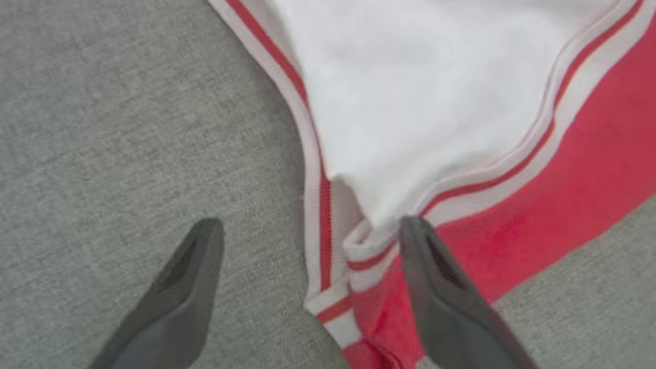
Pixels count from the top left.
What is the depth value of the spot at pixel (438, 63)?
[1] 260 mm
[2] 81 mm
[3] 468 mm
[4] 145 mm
[4]
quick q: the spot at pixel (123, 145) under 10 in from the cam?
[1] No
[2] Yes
[2]
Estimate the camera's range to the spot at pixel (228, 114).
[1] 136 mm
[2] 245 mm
[1]
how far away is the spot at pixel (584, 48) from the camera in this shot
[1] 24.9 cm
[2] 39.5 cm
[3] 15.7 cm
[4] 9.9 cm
[3]
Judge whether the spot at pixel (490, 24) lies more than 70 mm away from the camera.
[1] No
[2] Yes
[2]
